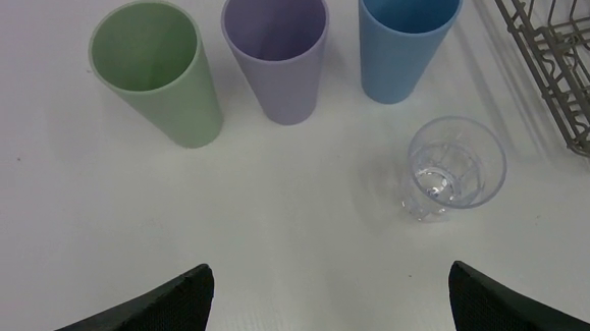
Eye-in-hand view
### Would the left-right distance between the green cup at (146, 49) and the blue cup at (409, 11) start shrinking if the green cup at (146, 49) rolled toward the right of the picture?
Yes

### If you tore the picture into two strips with a vertical tear separating the green cup at (146, 49) from the blue cup at (409, 11), which strip would the blue cup at (409, 11) be on, the right or left strip?
Right

